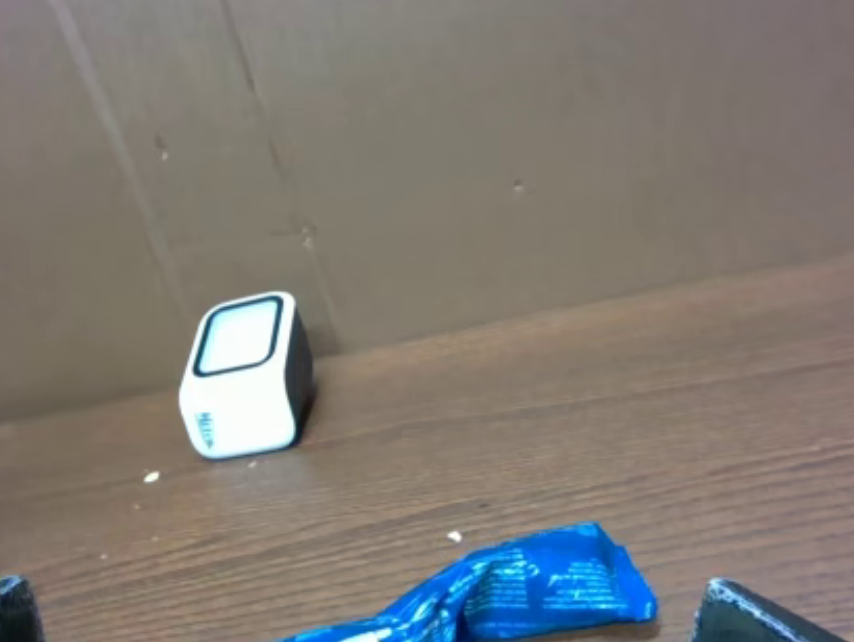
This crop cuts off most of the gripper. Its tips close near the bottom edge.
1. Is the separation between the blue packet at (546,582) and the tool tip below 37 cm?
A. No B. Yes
B.
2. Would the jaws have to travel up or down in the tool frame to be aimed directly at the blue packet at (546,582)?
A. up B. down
B.
